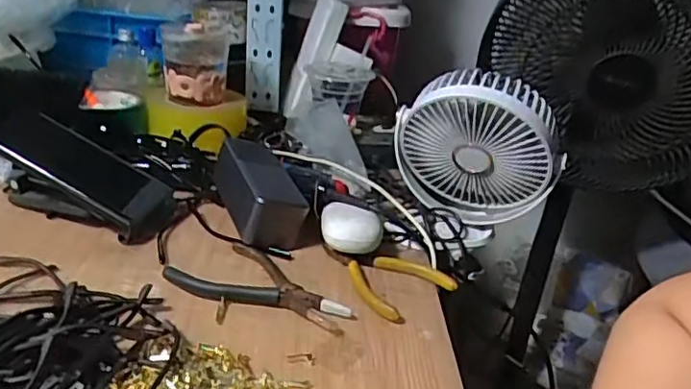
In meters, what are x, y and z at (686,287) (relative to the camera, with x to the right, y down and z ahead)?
(0.186, 0.051, 0.328)

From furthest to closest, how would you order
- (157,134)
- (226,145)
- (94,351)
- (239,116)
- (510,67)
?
(510,67), (239,116), (157,134), (226,145), (94,351)

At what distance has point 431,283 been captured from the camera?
20.39 inches

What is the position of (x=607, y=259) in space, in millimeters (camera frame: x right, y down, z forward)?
(598, 149, 1371)

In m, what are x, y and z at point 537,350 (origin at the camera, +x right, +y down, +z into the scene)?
(0.435, 0.353, 1.356)

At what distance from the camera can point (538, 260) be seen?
3.785 feet

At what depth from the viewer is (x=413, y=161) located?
0.616 meters

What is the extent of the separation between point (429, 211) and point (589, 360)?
91.1 cm

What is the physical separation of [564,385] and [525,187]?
93.8 centimetres

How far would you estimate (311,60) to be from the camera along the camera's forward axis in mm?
851

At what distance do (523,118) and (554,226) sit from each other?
1.955 feet

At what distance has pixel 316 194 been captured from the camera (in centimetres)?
59.4

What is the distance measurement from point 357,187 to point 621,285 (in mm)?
926

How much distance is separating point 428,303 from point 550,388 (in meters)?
1.003

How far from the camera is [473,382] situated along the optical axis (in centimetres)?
140.6

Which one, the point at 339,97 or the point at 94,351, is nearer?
the point at 94,351

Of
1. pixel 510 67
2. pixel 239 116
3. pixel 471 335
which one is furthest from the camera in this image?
pixel 471 335

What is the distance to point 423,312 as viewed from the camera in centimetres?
48.7

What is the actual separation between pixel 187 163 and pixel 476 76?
0.324m

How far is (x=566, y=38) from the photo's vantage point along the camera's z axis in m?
0.933

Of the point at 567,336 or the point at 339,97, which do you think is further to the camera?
the point at 567,336

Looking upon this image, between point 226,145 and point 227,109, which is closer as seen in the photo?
point 226,145

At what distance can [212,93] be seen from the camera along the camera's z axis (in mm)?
763
